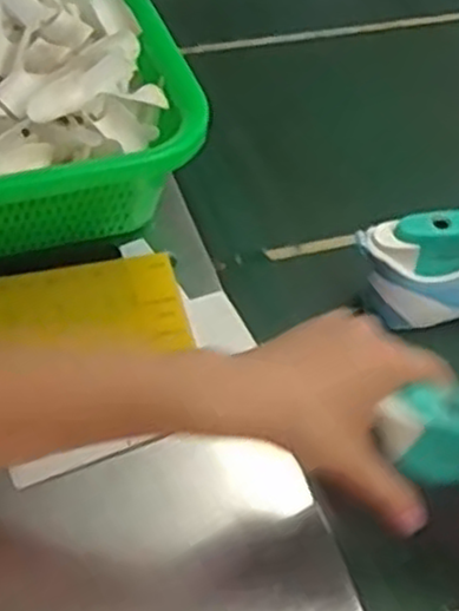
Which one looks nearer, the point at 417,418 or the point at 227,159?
the point at 417,418

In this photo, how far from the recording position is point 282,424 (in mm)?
444

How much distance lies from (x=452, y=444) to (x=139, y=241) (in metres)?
0.31

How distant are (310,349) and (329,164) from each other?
1.476 feet

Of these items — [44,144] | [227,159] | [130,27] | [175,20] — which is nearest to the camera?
[44,144]

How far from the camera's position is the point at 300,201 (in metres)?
0.83

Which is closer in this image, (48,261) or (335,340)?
(335,340)

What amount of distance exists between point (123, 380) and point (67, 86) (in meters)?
0.29

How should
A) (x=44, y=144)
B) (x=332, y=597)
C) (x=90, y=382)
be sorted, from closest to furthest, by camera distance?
(x=90, y=382) < (x=332, y=597) < (x=44, y=144)

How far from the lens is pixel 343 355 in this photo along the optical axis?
0.46 metres

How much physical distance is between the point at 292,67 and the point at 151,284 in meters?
0.41

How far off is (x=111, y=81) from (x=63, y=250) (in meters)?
0.14

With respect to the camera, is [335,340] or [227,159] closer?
[335,340]

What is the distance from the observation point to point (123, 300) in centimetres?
63.1

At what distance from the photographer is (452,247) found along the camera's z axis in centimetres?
65.5

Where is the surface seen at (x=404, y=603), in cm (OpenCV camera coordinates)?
(10.7, 18.1, 55.7)

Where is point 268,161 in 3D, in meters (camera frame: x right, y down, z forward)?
(0.039, -0.143, 0.836)

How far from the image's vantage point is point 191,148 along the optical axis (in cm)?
60.5

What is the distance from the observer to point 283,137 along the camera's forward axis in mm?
875

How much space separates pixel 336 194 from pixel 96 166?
0.34 metres

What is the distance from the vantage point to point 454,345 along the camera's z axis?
68.8 centimetres

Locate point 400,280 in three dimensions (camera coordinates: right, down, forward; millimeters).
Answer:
(132, -21, 668)

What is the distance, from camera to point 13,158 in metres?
0.59
